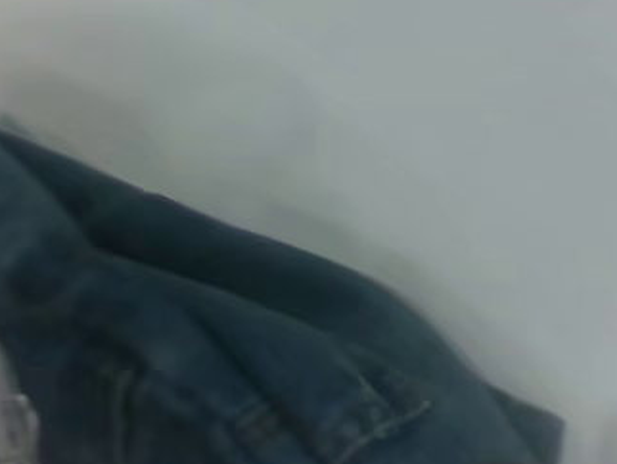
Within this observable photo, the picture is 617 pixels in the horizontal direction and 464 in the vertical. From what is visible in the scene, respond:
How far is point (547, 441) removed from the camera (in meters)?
0.375

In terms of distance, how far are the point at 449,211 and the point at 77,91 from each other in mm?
151

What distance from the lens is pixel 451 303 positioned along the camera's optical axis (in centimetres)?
39.4

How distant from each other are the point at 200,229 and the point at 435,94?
97 millimetres

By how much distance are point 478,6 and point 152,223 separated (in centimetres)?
14.1

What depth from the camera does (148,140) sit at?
436 millimetres

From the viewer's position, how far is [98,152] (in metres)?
0.439

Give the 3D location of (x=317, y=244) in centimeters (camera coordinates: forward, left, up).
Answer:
(40.9, -0.3, -0.4)

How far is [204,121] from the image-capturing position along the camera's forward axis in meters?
0.432

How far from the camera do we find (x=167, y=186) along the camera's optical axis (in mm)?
429

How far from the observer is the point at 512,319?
0.388 m

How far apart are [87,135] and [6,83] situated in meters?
0.041

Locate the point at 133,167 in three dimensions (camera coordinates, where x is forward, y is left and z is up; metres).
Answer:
(0.434, 0.065, 0.024)

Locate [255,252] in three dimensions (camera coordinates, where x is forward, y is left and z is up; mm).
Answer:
(406, 18, -7)

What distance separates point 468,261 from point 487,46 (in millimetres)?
80

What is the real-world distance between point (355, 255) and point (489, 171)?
55 millimetres

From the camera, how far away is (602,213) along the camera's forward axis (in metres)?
0.392

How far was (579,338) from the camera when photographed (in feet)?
1.255
